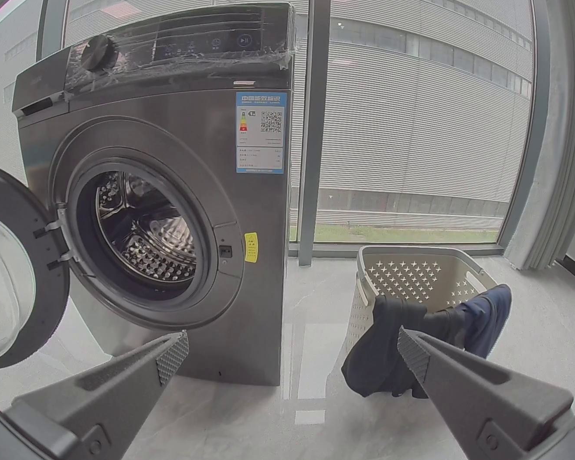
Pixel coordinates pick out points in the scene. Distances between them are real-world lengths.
The distance from the spot at pixel <352, 151> to the spot at pixel <412, 291> is 0.699 metres.
In the real scene, the spot at pixel <313, 215> and the spot at pixel <380, 243> are separated by 0.523 metres, point to point.
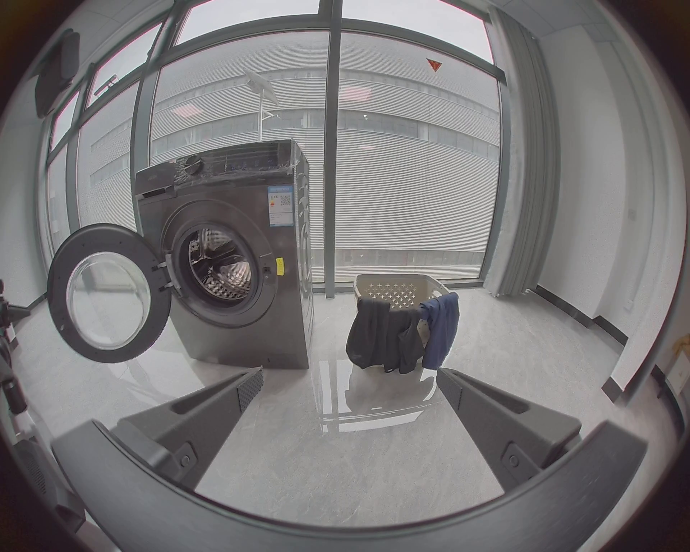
The distance from the blue garment @ <442, 327> to the laundry basket @ <399, 288> is 0.301 metres.
In the real scene, the spot at pixel <228, 183> and the spot at pixel <360, 284> are separated by 0.632 metres, point to point.
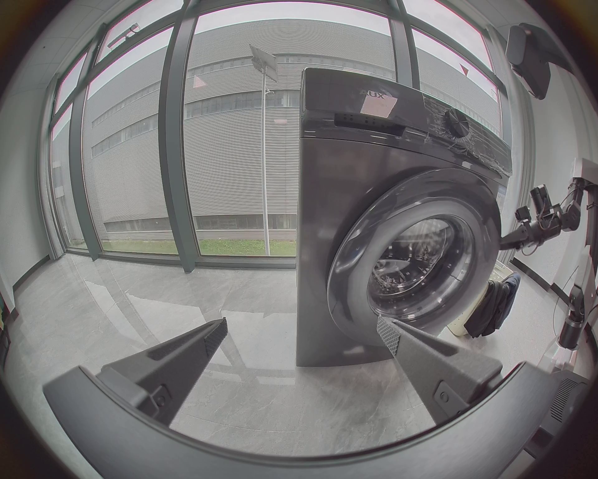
The distance from the spot at pixel <195, 301> to the spot at pixel <222, 247> is 0.454 metres.
In the real scene, the spot at pixel <427, 137> and the spot at pixel <215, 358> are separated by 0.918 metres, point to point.
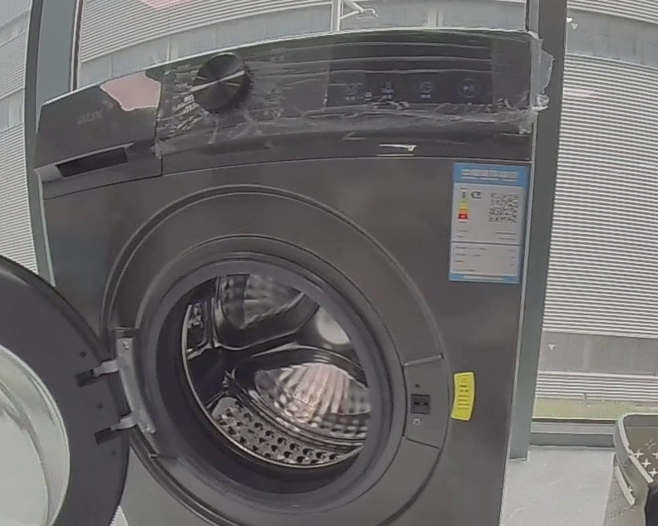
The distance from the perforated metal drum @ <275, 380> to the spot at pixel <360, 486> is 0.289 metres.
In the real scene, the spot at pixel <376, 338> and the spot at pixel <167, 343> are separated by 0.277 metres, point to point.
